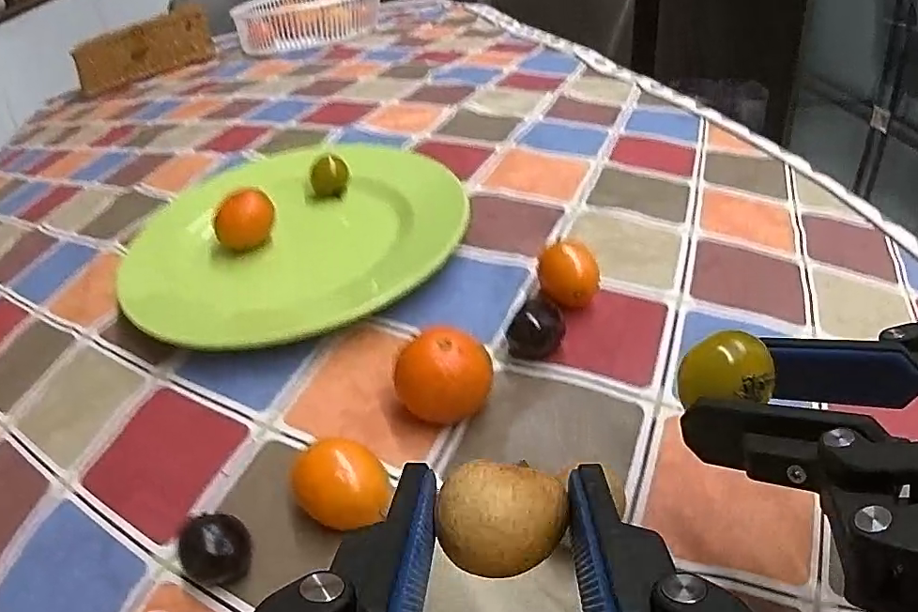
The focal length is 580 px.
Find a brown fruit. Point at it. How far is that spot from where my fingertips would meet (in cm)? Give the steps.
Where the fingertips would meet: at (500, 484), depth: about 13.1 cm
Brown fruit: at (499, 519), depth: about 10.7 cm
Ahead = object depth - fingertip depth = 10.7 - 13.1 = -2.4 cm
Right of the fingertips: about 0.0 cm
Down from the fingertips: about 0.1 cm
Straight-line distance = sqrt(ahead^2 + right^2 + down^2) = sqrt((-2.4)^2 + 0.0^2 + 0.1^2) = 2.4 cm
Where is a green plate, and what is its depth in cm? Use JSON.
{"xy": [332, 261], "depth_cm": 32.4}
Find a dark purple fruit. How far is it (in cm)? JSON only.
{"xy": [213, 545], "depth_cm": 17.1}
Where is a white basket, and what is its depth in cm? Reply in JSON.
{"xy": [312, 15], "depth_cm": 78.2}
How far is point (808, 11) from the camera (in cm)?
116.6
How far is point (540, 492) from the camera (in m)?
0.112
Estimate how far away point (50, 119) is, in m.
0.702
